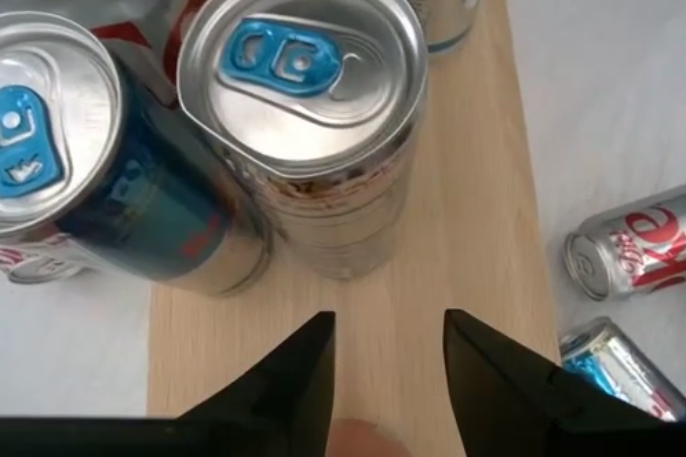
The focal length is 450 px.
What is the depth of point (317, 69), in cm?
9.0
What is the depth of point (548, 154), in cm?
37.1
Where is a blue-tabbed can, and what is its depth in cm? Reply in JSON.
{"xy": [51, 169], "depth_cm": 9.3}
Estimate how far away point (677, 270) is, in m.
0.293
